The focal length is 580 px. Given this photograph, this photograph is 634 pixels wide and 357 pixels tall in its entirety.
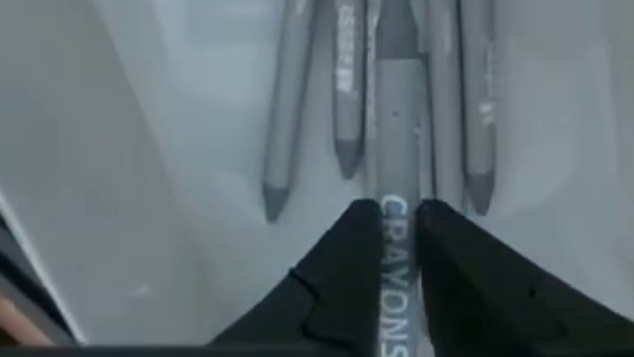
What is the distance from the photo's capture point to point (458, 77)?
14.7 centimetres

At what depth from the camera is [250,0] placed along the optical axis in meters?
0.149

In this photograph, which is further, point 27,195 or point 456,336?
point 27,195

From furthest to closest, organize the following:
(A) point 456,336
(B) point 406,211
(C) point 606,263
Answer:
(C) point 606,263
(B) point 406,211
(A) point 456,336

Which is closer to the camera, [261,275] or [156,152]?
[156,152]

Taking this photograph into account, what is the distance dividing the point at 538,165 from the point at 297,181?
0.071m

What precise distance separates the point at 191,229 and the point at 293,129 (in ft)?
0.155

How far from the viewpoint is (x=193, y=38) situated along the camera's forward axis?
15.7 centimetres

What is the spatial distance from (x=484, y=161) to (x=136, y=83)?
99 mm

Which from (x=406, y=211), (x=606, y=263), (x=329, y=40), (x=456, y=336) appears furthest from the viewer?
(x=606, y=263)

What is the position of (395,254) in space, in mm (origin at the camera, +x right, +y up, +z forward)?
(14, -13, 104)

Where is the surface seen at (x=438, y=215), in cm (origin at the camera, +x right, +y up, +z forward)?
(2.1, -0.6, 9.8)

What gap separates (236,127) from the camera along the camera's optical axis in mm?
167

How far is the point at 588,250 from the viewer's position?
0.177 metres

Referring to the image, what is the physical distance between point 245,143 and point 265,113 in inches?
0.46

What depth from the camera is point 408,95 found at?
0.103m

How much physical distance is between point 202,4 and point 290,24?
2.5 centimetres

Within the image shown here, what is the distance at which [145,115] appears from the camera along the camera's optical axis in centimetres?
16.8

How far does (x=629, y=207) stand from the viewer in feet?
0.553

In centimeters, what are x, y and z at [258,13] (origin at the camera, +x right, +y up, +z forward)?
(-1.5, 4.4, 15.1)

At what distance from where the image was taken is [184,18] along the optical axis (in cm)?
15.4

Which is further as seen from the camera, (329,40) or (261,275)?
(261,275)

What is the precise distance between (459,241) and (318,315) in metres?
0.030
